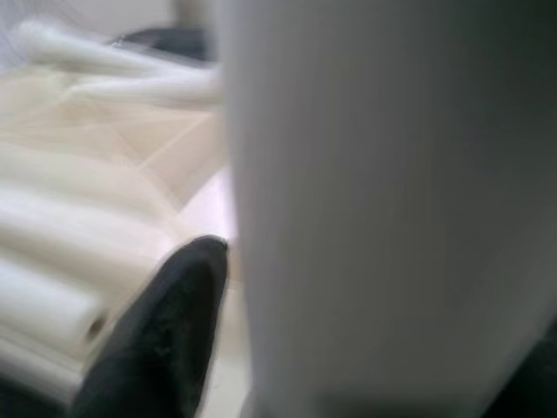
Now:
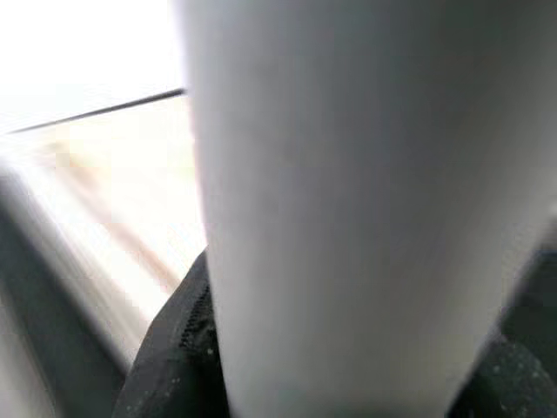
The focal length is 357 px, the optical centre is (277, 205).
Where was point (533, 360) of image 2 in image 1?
out of view
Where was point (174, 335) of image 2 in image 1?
moved
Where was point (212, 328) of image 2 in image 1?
on the gripper
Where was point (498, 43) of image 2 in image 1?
out of view
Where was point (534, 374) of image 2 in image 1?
out of view
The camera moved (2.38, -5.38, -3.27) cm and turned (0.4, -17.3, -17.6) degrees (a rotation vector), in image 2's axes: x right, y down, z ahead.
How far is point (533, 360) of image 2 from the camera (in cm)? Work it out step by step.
In image 1: out of view, so can't triangulate
Depth by eye ≈ 6.3 cm
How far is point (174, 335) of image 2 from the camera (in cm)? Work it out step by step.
In image 1: it moved, so can't triangulate
Depth by eye ≈ 6.2 cm
